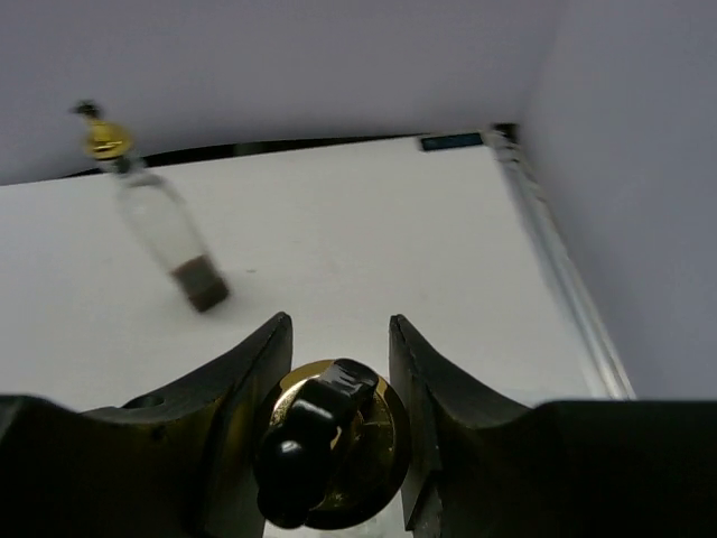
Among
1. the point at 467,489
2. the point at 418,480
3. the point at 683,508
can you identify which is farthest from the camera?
the point at 418,480

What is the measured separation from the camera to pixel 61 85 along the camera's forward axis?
1.944ft

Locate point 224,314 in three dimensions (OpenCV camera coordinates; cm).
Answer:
(-17.3, 5.0, 56.6)

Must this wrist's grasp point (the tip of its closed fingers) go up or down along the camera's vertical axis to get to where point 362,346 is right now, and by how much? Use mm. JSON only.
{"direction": "down", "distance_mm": 70}

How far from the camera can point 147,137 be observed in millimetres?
689

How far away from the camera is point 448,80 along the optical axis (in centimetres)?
65.5

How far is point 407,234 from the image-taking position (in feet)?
2.038

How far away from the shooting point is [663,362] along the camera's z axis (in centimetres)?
48.8

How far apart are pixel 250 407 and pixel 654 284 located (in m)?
0.531

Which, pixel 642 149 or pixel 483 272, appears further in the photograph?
pixel 483 272

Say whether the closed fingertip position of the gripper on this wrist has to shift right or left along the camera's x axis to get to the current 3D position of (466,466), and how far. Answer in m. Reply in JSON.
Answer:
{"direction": "right", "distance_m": 0.019}

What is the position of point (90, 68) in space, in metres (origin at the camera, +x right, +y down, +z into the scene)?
(-0.359, -0.276, 0.579)

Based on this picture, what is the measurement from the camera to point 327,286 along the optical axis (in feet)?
1.910

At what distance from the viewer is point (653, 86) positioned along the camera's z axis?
44.7 cm

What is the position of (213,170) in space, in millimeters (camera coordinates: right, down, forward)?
(-229, -165, 689)

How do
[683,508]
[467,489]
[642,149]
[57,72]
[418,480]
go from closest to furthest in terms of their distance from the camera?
[683,508] < [467,489] < [418,480] < [642,149] < [57,72]

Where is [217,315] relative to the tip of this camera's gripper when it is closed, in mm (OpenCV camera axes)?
(-175, 34, 415)

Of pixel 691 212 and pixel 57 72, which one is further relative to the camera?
pixel 57 72

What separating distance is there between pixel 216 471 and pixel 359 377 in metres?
0.038

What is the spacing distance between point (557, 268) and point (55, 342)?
669 millimetres

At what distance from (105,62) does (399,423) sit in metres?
0.666

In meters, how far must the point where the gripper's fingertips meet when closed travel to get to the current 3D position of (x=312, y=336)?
0.406

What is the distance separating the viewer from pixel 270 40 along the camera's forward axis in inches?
22.76

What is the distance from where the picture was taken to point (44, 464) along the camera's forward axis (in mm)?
38

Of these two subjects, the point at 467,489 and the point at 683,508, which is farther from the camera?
the point at 467,489

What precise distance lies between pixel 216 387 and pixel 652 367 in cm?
56.7

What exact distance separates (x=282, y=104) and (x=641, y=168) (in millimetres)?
490
